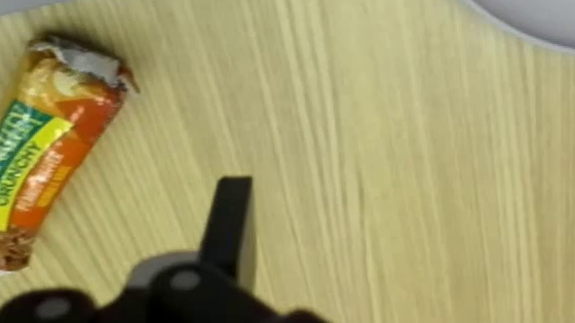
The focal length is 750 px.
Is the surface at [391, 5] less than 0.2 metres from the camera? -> No
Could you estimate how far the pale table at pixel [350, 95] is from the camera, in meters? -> ~0.344 metres
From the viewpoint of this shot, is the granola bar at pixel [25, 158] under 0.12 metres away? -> No
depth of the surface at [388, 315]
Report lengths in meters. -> ~0.443 metres
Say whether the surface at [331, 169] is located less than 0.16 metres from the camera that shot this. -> No
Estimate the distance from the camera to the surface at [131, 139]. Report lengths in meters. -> ~0.344 metres
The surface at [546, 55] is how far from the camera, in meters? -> ~0.343 metres
